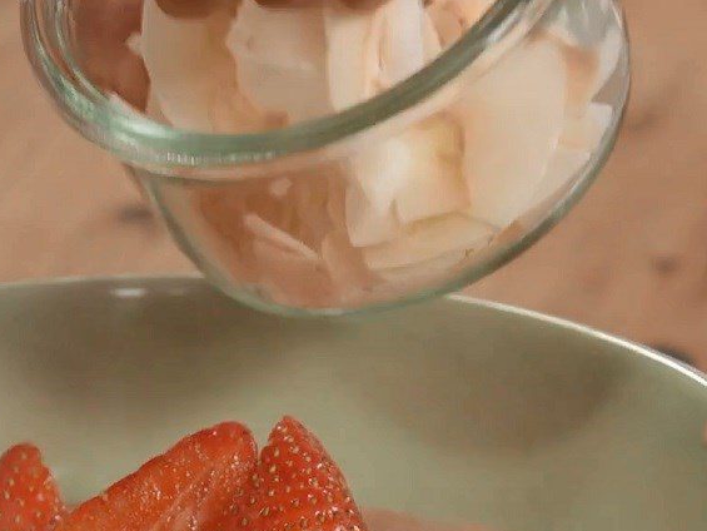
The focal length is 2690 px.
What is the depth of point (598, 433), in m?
0.471
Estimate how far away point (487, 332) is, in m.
0.487
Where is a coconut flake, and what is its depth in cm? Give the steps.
Location: (513, 129)
Edge pixels: (486, 222), (538, 39)
Size in pixels = √((538 - 486)² + (222 - 39)²) = 190 px
Physical size ≈ 2.9 cm
Distance = focal length × physical size / size in pixels = 2690 × 2.9 / 190 = 41.1 cm
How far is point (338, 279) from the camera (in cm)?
42.4
